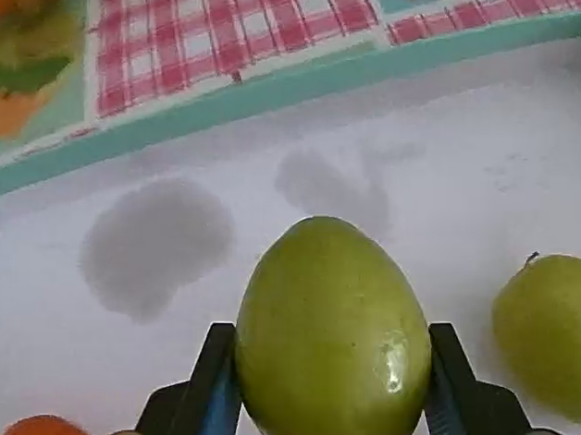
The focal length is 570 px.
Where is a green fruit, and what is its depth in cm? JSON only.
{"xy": [330, 324], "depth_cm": 9.9}
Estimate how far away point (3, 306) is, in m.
0.19
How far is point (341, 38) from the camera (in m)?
0.22
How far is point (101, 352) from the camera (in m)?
0.18
